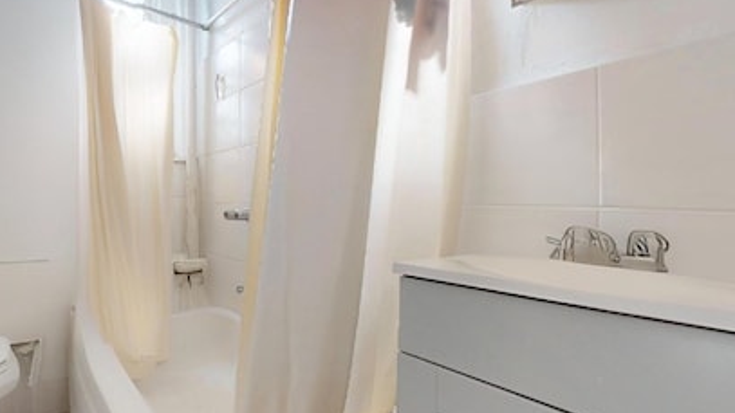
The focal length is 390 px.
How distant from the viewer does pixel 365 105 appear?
72 cm

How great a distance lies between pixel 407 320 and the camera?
0.61m

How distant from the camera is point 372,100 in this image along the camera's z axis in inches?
28.5

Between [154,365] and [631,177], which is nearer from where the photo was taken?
[631,177]

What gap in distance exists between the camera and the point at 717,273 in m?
0.76

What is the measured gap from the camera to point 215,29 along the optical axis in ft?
6.26

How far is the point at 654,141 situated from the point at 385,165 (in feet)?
1.57

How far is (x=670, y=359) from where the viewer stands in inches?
16.7

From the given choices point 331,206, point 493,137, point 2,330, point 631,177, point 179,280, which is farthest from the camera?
point 179,280

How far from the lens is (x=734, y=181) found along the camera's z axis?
0.74 m

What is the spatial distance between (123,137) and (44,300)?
788mm

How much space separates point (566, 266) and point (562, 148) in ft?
0.97

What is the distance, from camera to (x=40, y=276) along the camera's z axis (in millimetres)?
1446

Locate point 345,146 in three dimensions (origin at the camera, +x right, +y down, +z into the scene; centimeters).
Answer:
(-5, -11, 70)

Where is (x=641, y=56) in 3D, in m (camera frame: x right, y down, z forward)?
(0.49, -0.28, 0.81)

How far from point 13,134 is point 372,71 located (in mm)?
1626

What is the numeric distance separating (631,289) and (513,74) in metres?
0.62

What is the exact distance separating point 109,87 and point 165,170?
1.26 ft

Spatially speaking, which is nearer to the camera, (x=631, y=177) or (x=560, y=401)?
(x=560, y=401)

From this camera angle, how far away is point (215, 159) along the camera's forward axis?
6.32ft

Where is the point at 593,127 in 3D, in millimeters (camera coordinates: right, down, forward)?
(430, -161, 863)

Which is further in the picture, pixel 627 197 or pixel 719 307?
pixel 627 197

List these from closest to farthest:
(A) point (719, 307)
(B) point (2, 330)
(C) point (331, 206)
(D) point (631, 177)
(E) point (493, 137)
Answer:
(A) point (719, 307) < (C) point (331, 206) < (D) point (631, 177) < (E) point (493, 137) < (B) point (2, 330)
